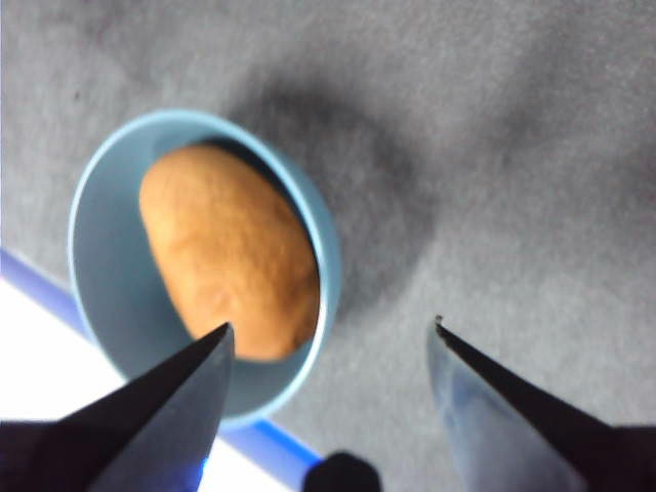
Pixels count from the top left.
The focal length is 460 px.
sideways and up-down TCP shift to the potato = left 3.7 cm, then up 0.9 cm
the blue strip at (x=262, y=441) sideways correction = left 3.9 cm
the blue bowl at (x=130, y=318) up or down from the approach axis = down
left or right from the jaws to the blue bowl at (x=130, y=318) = left
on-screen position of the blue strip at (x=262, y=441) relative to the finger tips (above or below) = below
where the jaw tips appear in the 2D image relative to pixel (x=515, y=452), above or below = above
